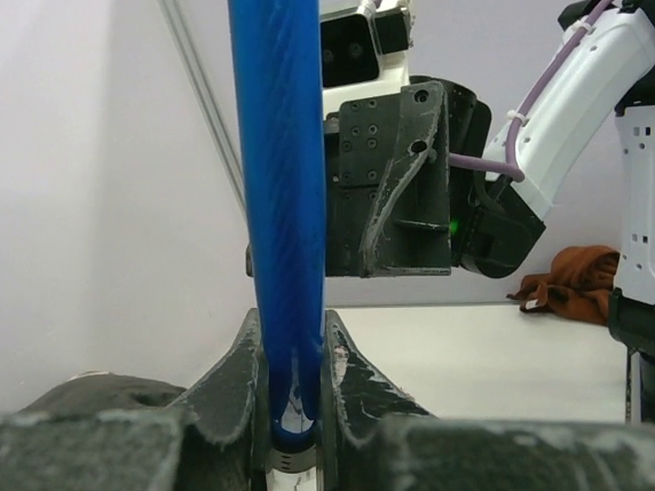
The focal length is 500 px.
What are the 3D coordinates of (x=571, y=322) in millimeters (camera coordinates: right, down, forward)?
(370, 117, 762)

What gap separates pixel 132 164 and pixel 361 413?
3.040ft

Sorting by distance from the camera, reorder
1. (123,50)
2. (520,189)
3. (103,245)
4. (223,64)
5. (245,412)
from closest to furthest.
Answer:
(245,412) < (520,189) < (103,245) < (123,50) < (223,64)

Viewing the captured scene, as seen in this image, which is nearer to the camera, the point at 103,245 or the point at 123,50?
the point at 103,245

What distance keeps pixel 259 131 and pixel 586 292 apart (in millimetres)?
813

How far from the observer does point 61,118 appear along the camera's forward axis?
2.626 ft

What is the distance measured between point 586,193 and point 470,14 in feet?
1.108

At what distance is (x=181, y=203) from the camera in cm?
99.3

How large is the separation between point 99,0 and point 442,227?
35.58 inches

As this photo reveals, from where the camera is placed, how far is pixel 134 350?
871 millimetres

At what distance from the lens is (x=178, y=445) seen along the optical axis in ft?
0.106

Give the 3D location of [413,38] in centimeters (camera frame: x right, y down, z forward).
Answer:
(14.0, -33.7, 81.6)

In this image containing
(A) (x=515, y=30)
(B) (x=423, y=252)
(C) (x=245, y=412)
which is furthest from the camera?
(A) (x=515, y=30)

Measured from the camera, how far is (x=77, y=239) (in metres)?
0.802

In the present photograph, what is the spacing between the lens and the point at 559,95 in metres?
0.398

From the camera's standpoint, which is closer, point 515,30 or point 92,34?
point 515,30

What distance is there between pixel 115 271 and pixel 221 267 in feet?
0.844

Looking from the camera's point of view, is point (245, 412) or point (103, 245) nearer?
point (245, 412)

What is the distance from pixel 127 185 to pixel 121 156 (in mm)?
55

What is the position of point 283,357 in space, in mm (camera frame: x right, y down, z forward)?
(-9, 23, 100)

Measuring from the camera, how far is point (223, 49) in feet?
3.313

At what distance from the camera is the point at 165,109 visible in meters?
0.984

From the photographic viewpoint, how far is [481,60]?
78.9cm
